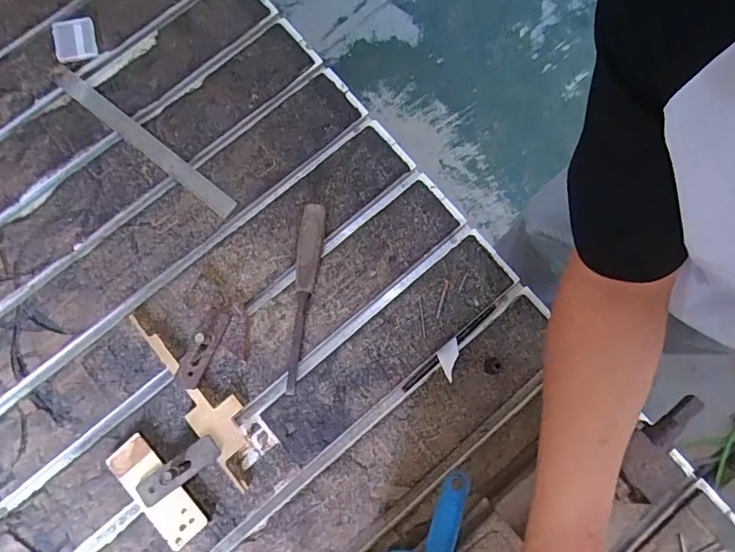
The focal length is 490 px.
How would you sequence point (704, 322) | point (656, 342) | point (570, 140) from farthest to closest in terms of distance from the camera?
point (570, 140)
point (704, 322)
point (656, 342)

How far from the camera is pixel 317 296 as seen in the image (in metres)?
0.614

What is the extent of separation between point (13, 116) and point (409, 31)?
3.903 ft

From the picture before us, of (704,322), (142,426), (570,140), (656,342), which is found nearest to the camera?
(656,342)

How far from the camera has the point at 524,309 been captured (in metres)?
0.610

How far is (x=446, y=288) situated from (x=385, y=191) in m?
0.151

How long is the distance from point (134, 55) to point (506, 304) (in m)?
0.609

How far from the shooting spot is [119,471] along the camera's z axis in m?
0.566

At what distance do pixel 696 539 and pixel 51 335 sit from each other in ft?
2.633

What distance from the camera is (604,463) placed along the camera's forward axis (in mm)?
391

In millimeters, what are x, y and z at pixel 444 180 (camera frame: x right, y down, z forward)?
(226, -281, 1434)

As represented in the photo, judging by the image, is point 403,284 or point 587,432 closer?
point 587,432

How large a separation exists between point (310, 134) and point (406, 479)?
45.3cm

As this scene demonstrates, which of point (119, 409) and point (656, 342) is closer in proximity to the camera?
point (656, 342)

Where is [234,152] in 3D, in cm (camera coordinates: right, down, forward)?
(-17.7, -16.4, 64.9)

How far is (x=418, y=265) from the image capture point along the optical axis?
24.66 inches

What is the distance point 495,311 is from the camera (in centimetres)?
61.7

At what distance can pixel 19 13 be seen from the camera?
2.211 feet

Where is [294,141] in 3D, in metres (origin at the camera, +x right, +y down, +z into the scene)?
(-0.098, -0.180, 0.653)

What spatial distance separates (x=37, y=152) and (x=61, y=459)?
0.395m

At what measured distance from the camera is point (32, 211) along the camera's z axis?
2.080 ft

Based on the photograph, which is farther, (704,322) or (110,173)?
(110,173)

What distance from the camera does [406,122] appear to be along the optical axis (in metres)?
1.466
